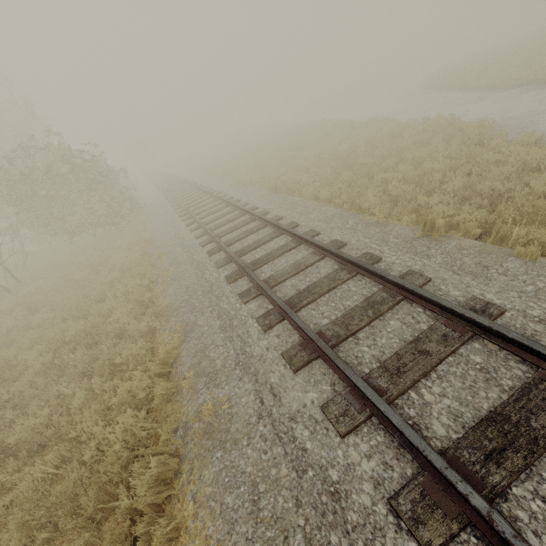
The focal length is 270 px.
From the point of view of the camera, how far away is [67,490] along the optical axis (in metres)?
3.60

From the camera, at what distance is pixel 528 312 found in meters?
3.20

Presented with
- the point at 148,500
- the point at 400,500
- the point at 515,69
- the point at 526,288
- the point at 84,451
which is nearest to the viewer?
the point at 400,500

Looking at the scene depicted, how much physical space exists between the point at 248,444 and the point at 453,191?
7355 mm

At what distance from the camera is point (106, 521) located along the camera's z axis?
133 inches

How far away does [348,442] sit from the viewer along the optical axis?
2.71 m

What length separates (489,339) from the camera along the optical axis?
302cm

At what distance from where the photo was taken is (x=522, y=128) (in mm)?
9875

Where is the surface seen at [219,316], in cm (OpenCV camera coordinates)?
(-106, 86, 543)

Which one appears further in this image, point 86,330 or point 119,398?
point 86,330

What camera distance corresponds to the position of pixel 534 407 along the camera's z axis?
7.87 feet

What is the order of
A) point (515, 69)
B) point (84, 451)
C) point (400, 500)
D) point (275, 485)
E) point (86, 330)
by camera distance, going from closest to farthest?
point (400, 500), point (275, 485), point (84, 451), point (86, 330), point (515, 69)

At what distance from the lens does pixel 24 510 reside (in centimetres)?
363

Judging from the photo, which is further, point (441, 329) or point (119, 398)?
point (119, 398)

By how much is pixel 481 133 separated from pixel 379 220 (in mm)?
6654

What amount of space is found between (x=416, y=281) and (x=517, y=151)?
245 inches

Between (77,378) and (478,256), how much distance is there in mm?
8512

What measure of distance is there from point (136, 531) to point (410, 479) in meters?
3.09

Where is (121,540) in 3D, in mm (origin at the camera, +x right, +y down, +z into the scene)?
(-1729, 3054, 3117)

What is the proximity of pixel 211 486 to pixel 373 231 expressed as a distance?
214 inches

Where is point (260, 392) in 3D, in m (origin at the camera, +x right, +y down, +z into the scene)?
(-0.17, 1.60, 3.64)

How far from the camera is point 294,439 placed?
297 cm
